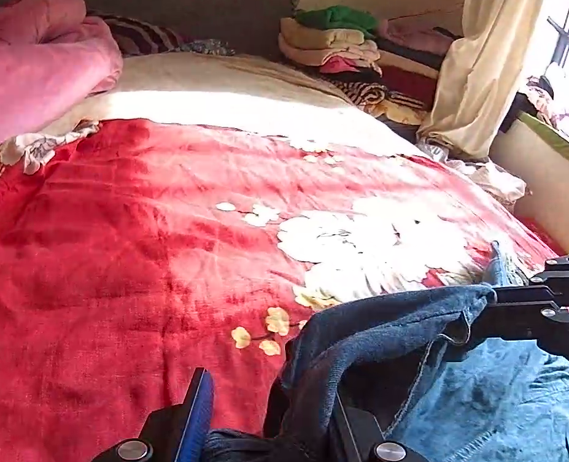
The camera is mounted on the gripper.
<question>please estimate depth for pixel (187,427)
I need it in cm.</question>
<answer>8.1 cm</answer>
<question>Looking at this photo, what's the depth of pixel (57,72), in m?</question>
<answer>0.540 m</answer>
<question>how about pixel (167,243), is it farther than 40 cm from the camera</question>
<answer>no</answer>
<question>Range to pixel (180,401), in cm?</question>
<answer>19.4 cm</answer>
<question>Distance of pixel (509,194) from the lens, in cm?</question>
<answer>142.8 cm</answer>
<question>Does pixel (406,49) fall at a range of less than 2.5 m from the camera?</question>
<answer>yes</answer>
